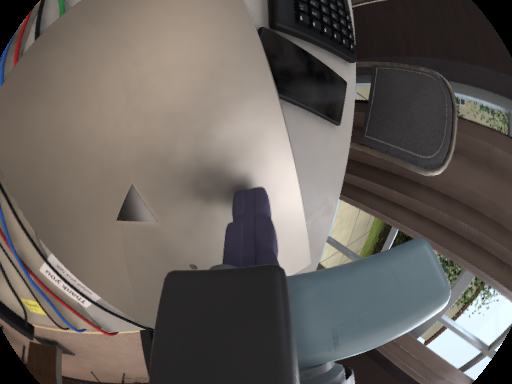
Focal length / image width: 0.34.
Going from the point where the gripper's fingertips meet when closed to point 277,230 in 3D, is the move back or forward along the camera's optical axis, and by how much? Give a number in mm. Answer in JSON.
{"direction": "forward", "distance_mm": 30}

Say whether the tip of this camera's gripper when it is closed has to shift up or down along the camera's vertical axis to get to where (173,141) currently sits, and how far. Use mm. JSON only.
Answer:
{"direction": "up", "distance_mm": 32}

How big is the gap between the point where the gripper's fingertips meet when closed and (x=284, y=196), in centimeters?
3.0

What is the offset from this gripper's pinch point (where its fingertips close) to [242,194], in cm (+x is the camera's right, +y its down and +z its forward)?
(-0.7, -0.2, -0.9)

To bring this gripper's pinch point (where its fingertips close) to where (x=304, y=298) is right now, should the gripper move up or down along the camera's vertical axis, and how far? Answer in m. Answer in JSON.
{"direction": "down", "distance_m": 0.029}

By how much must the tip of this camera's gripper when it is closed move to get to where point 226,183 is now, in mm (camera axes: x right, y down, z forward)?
(-18, -9, -6)

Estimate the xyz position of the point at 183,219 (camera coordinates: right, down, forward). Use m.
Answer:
(-0.050, 0.019, 0.112)

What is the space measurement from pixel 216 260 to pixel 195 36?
0.163 metres

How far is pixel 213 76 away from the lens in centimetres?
8.2

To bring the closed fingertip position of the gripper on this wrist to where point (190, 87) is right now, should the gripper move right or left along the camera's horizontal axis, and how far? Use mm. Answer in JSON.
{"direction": "left", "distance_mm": 34}

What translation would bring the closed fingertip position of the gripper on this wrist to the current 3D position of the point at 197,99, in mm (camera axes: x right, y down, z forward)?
(-31, -55, -34)

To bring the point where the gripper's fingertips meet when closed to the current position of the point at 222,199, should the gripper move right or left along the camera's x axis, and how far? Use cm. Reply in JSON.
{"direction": "left", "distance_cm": 2.1}

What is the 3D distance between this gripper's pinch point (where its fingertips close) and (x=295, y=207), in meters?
0.045

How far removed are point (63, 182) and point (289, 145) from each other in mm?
165

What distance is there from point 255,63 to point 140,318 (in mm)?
278

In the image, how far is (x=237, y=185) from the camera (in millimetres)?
117

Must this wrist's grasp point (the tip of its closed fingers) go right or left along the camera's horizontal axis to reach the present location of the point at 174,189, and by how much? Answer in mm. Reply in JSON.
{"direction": "left", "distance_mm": 49}

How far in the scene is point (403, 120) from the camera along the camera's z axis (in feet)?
1.377

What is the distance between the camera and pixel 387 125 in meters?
0.469

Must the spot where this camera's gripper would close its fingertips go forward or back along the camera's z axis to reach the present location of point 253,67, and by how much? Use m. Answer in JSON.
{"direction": "back", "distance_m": 0.032}
